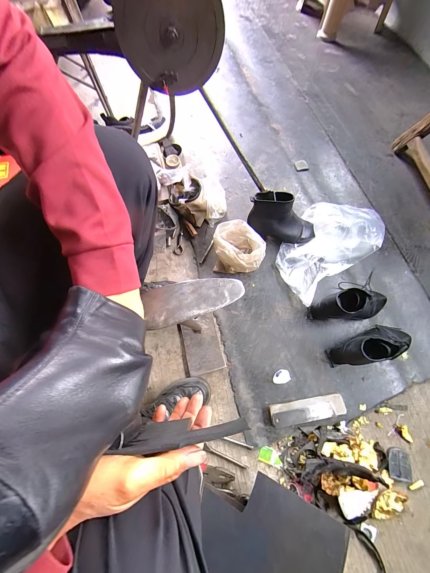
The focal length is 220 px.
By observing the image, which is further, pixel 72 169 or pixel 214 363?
pixel 214 363

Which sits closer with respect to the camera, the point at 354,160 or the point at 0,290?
the point at 0,290

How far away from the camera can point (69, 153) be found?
200 mm

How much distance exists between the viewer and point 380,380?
0.57m

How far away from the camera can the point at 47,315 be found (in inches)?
12.02

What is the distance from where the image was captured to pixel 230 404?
0.58m

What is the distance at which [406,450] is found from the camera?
526 millimetres

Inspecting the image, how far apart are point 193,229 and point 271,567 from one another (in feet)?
2.53

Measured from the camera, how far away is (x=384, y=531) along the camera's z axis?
0.48 meters

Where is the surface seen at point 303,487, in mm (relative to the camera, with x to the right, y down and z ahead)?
(206, 469, 522)

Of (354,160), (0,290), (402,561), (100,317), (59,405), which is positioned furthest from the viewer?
(354,160)

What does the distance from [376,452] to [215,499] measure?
1.272 ft

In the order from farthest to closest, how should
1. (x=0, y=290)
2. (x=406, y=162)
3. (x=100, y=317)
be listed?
(x=406, y=162), (x=0, y=290), (x=100, y=317)

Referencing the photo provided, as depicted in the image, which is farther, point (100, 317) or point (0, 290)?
point (0, 290)

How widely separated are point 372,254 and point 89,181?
73.3 centimetres

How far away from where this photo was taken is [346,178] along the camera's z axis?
76.7cm

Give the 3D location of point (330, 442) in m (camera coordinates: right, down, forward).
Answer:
(0.271, 0.366, 0.527)

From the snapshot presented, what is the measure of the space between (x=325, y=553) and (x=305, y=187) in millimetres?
917

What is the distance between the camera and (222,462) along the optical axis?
0.54m

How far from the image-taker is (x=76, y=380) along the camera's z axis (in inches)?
6.02

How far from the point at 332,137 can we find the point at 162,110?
0.66 metres

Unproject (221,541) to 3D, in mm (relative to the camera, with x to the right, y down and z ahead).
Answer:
(13, 494, 435)

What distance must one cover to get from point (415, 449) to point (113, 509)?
691 millimetres
